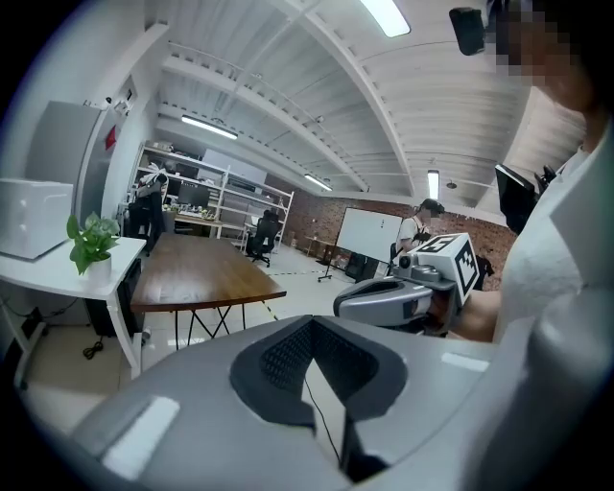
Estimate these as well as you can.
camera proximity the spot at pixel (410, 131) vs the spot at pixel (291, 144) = The spot at pixel (410, 131)
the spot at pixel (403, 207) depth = 3.61 m
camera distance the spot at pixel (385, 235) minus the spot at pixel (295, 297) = 0.33 m
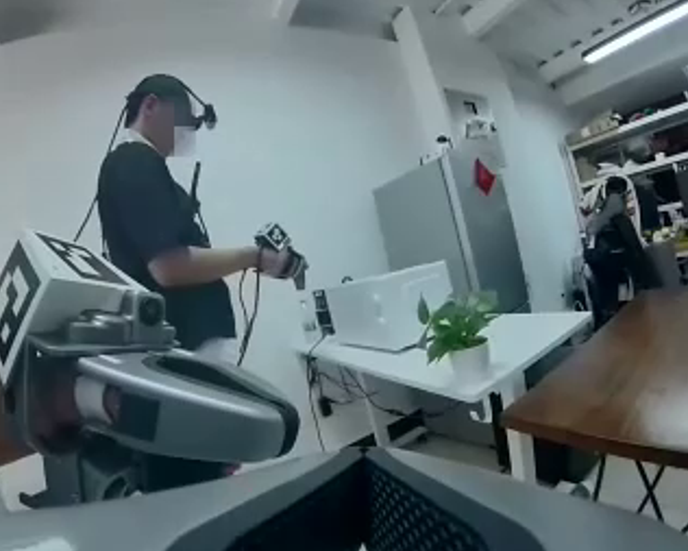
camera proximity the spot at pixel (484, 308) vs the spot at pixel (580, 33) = The spot at pixel (484, 308)
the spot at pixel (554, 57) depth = 3.00 m
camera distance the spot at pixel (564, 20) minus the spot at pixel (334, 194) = 0.42 m
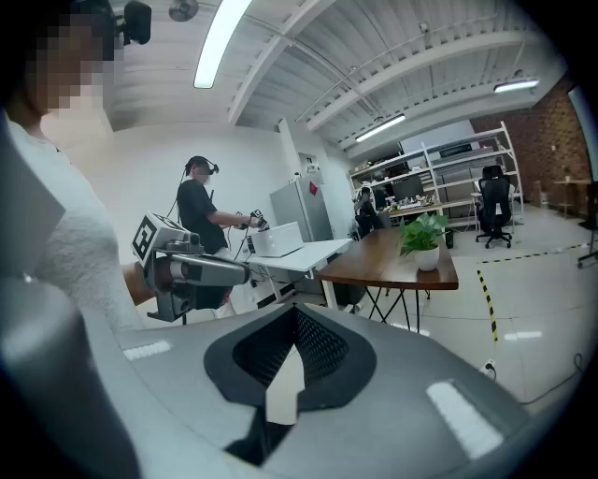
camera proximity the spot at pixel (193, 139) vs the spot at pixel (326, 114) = The spot at pixel (193, 139)
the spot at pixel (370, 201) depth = 1.88 m
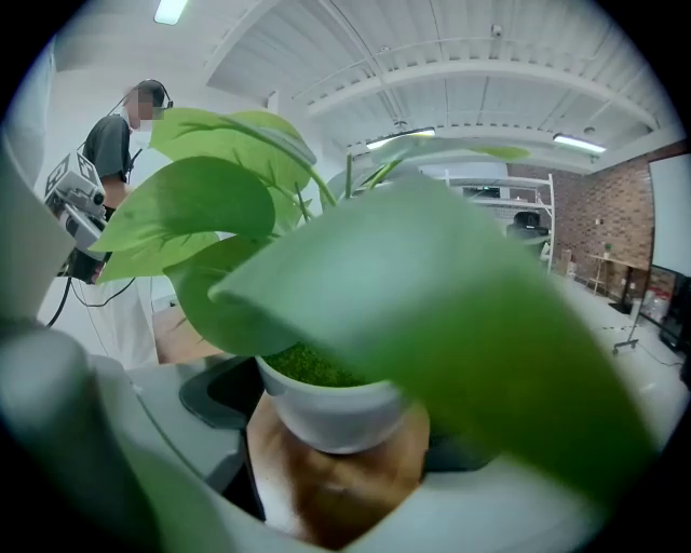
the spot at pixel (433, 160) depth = 2.84 m
